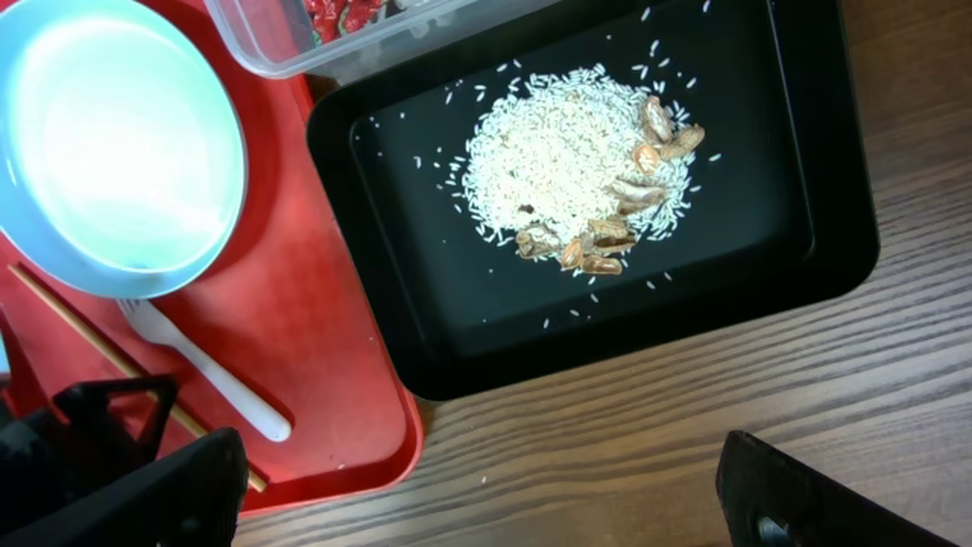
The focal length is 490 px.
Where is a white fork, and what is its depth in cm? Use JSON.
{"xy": [157, 328], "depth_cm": 33.9}
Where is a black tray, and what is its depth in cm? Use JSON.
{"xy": [770, 249], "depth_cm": 29.0}
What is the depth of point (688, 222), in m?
0.291
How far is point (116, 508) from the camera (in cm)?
6.3
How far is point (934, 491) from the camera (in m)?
0.316
